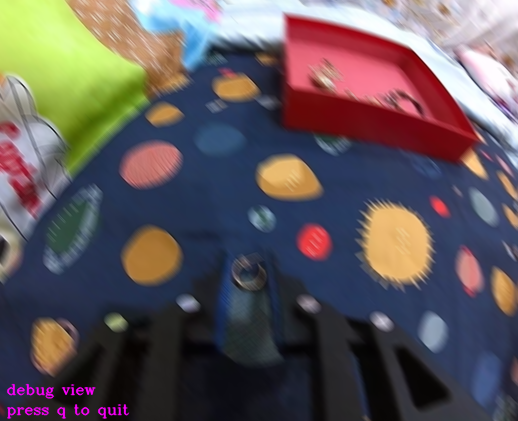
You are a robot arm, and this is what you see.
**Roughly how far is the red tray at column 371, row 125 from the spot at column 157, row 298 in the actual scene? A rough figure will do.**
Approx. 9 in.

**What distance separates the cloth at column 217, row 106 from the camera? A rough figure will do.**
Approx. 9 in.

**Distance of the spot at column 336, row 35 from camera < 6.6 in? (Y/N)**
N.

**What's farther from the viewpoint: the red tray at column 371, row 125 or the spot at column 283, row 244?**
The red tray at column 371, row 125.

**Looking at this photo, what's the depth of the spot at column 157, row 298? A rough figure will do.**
Approx. 4 in.

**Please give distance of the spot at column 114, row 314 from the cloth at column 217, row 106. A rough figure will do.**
Approx. 8 in.

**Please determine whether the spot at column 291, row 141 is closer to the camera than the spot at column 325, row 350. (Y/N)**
N.

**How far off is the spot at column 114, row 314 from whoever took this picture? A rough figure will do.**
Approx. 4 in.

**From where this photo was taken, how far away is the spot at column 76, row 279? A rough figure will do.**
Approx. 4 in.

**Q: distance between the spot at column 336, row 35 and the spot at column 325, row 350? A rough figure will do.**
Approx. 17 in.

